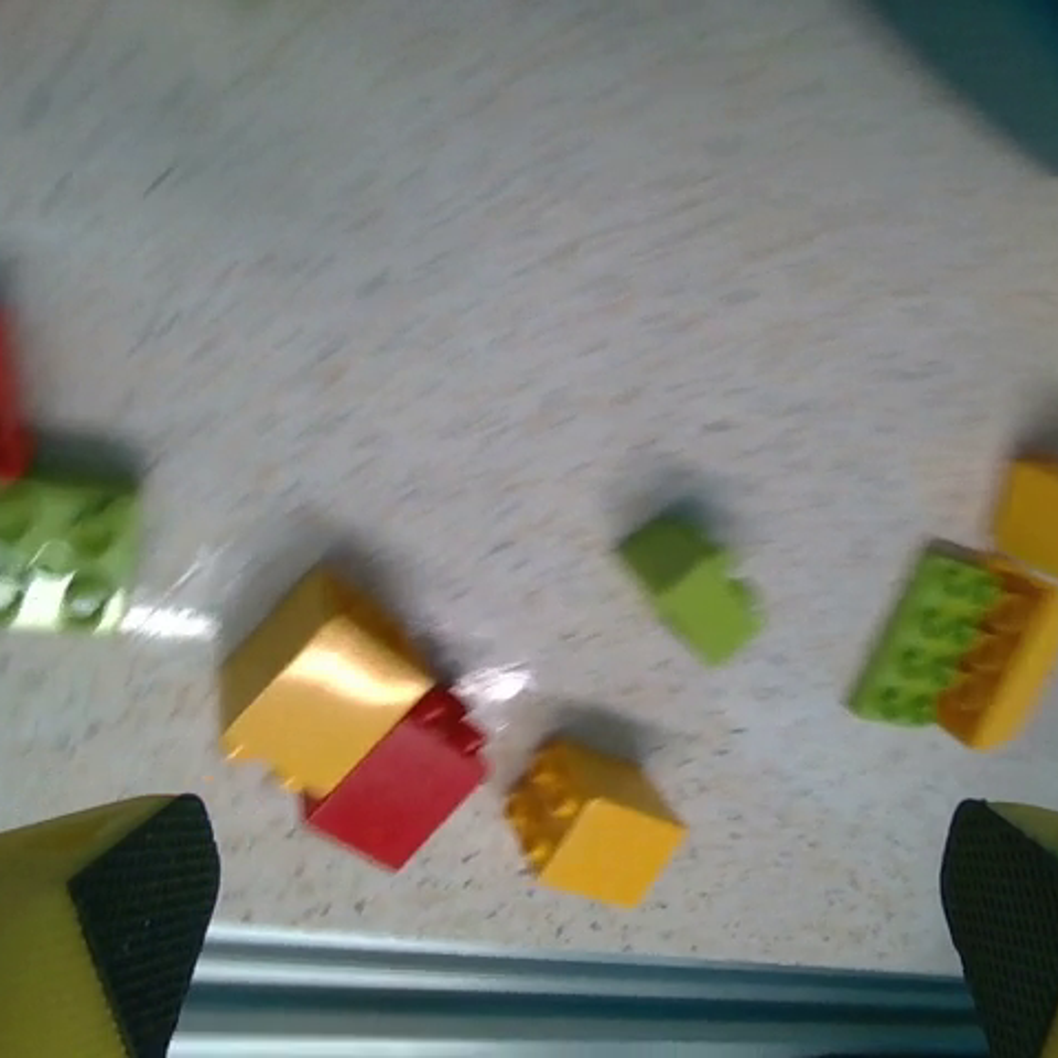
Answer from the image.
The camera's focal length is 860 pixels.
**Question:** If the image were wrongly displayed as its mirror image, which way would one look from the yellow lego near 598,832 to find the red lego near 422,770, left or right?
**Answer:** right

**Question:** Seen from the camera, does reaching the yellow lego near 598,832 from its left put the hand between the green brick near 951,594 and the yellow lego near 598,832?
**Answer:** no

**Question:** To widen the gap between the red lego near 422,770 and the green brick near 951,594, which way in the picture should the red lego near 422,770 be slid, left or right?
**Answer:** left

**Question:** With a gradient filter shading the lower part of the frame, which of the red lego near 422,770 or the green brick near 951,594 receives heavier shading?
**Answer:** the red lego

